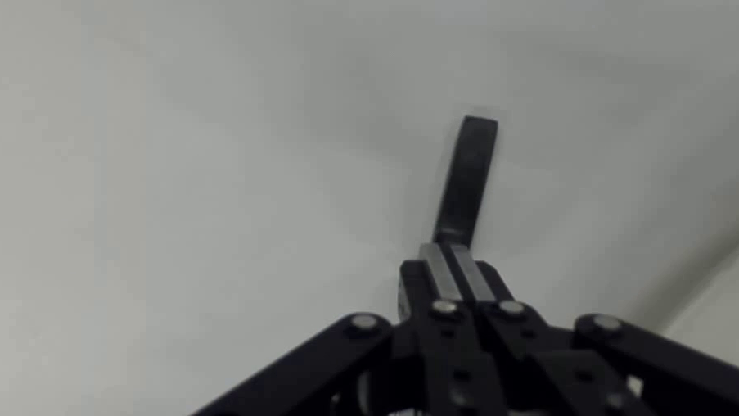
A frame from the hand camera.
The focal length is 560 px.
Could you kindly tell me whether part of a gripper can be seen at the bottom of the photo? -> Yes, part of a gripper can be seen there.
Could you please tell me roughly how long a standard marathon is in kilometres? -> A standard marathon is about 42.2 kilometres long.
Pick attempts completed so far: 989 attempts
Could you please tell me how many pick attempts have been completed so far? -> So far, 989 pick attempts have been completed.
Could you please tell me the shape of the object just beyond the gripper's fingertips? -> A narrow, straight strip
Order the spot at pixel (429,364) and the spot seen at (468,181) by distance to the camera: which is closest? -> the spot at pixel (429,364)
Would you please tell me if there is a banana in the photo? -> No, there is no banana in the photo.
